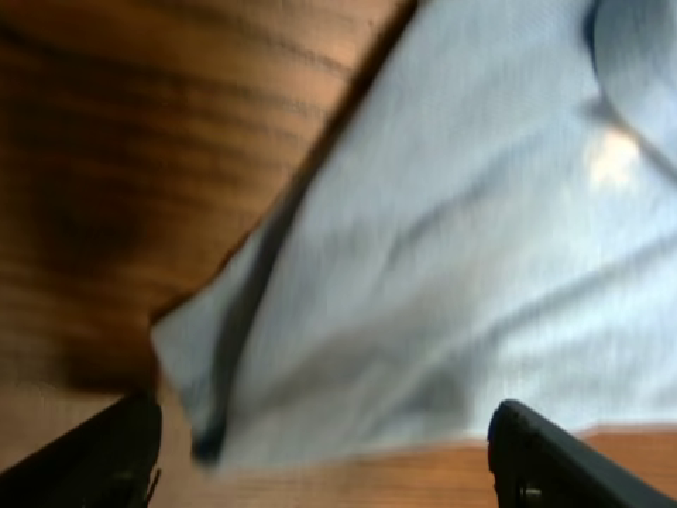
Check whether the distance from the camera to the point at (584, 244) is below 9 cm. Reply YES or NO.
NO

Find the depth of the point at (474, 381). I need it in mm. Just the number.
123

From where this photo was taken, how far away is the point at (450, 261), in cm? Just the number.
11.0

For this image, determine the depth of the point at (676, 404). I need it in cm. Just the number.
14.7

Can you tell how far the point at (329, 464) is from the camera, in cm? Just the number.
12.0

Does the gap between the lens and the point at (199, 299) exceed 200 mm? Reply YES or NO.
NO

